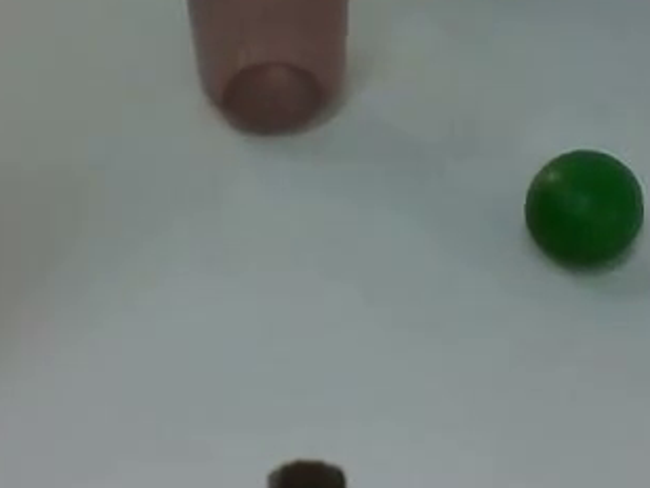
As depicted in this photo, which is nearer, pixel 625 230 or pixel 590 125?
pixel 625 230

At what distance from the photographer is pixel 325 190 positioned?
52.7 centimetres

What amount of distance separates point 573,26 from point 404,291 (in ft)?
0.576

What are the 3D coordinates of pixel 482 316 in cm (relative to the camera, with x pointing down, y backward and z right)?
(2.7, -48.6, 5.9)

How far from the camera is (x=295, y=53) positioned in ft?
1.684

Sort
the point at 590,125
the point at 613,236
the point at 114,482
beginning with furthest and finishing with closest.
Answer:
the point at 590,125
the point at 613,236
the point at 114,482

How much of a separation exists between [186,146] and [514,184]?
0.456 ft

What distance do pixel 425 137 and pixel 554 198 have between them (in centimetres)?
8.4

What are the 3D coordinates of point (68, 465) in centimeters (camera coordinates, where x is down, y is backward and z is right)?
(7.7, -44.5, -8.9)

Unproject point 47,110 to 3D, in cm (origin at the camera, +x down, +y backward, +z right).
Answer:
(-5.9, -55.8, -12.2)

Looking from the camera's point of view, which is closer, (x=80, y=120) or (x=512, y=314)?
(x=512, y=314)

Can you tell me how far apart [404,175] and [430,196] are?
0.015 meters

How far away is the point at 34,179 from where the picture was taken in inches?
20.91

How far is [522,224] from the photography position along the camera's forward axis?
1.692 ft

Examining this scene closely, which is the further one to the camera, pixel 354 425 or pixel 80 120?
pixel 80 120

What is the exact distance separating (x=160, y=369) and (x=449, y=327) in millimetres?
109

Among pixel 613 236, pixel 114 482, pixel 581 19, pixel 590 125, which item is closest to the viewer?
pixel 114 482

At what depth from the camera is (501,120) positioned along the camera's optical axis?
1.816 ft

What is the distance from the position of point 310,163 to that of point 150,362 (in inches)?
4.61

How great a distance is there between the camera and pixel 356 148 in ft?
1.780

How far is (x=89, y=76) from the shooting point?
0.571m

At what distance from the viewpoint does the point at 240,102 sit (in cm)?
53.3

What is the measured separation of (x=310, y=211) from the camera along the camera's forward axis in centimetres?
52.0
